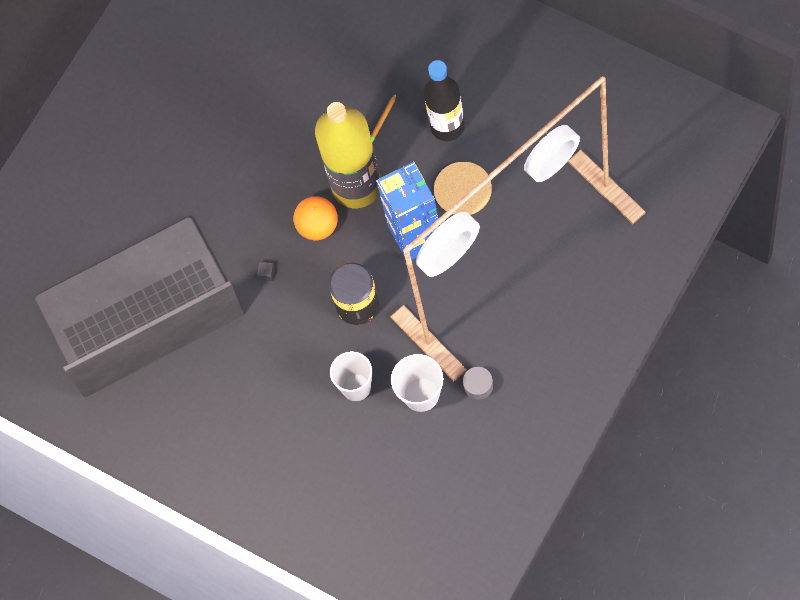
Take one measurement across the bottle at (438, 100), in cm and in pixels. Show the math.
Actual span ≈ 5.7 cm
Edge pixels: (426, 103), (460, 97)
Span in the image = √((460 - 426)² + (103 - 97)²) = 35 px
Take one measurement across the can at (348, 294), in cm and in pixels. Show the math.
Actual span ≈ 7.1 cm
Edge pixels: (333, 300), (374, 287)
Span in the image = √((374 - 333)² + (300 - 287)²) = 43 px
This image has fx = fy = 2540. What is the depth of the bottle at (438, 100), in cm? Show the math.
Depth = focal length · actual span / span in the image = 2540 · 5.7 / 35 = 413.7 cm
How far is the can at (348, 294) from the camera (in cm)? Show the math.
Depth = focal length · actual span / span in the image = 2540 · 7.1 / 43 = 419.4 cm
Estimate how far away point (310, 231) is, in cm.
430.9
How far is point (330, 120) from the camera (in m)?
4.110
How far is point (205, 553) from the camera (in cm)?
412.8
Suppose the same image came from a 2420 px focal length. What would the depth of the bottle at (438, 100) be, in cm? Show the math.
Depth = focal length · actual span / span in the image = 2420 · 5.7 / 35 = 394.1 cm
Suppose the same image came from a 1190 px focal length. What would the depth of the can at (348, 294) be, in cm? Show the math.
Depth = focal length · actual span / span in the image = 1190 · 7.1 / 43 = 196.5 cm
